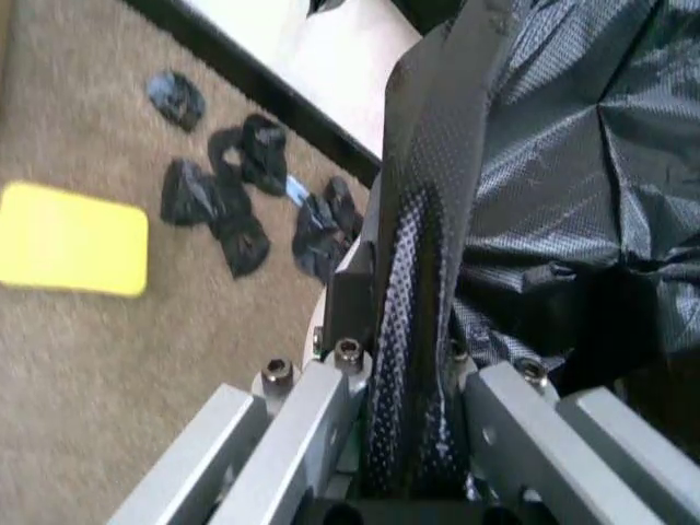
<question>What's the depth to the yellow sponge @ (x=71, y=242)?
A. 0.17 m
B. 0.09 m
C. 0.60 m
D. 0.33 m</question>
<answer>D.</answer>
<question>Kindly provide the distance between point (x=522, y=475) and the yellow sponge @ (x=71, y=242).
A. 1.02 m
B. 0.24 m
C. 0.63 m
D. 0.39 m</question>
<answer>D.</answer>
<question>What's farther from the viewpoint: point (x=212, y=356) or point (x=522, y=475)?
A. point (x=212, y=356)
B. point (x=522, y=475)</question>
<answer>A.</answer>
<question>Farther one, point (x=359, y=90) or point (x=242, y=399)?
A. point (x=242, y=399)
B. point (x=359, y=90)</question>
<answer>B.</answer>
<question>Between point (x=359, y=90) and point (x=212, y=356), how far is it?
A. 0.21 m
B. 0.49 m
C. 0.32 m</question>
<answer>C.</answer>
<question>How long would a straight line from point (x=242, y=399) to point (x=133, y=62) be?
A. 0.76 m
B. 0.26 m
C. 0.45 m</question>
<answer>C.</answer>
<question>How far off is point (x=381, y=373) from point (x=118, y=478)?
A. 0.36 m
B. 0.03 m
C. 0.16 m
D. 0.08 m</question>
<answer>A.</answer>
<question>Is the camera closer to point (x=381, y=373) than to point (x=118, y=478)?
A. Yes
B. No</question>
<answer>A.</answer>
